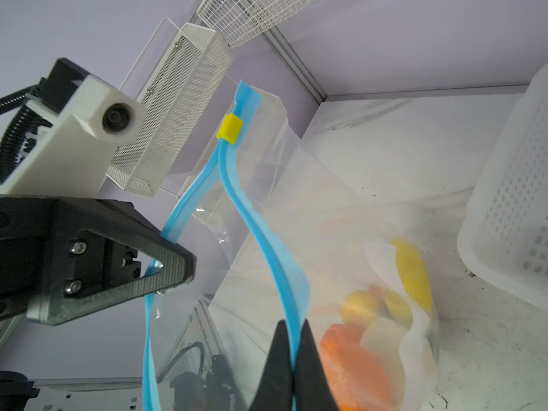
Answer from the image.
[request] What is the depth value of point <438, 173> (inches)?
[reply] approx. 15.2 inches
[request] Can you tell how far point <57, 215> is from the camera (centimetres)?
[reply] approx. 13.9 centimetres
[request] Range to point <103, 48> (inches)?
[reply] approx. 19.1 inches
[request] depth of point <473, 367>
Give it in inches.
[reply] approx. 10.6 inches
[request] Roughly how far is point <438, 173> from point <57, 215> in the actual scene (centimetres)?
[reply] approx. 48.3 centimetres
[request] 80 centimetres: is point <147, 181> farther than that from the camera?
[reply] no
